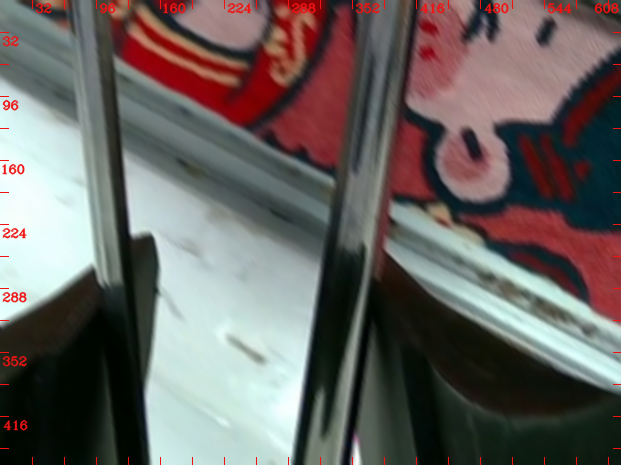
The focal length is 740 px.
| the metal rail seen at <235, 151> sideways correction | left: 8 mm |
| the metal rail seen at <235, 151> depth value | 252 mm |
